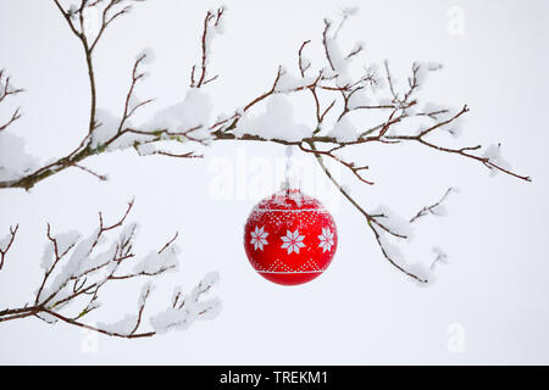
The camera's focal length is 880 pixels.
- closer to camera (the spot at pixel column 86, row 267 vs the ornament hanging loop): spot at pixel column 86, row 267
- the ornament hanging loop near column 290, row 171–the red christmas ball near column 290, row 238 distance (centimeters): 6.9
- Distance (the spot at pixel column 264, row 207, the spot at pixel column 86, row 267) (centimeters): 16.7
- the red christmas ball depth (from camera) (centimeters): 74.4
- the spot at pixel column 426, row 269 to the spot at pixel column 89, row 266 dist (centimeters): 27.0
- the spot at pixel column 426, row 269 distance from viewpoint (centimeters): 72.4
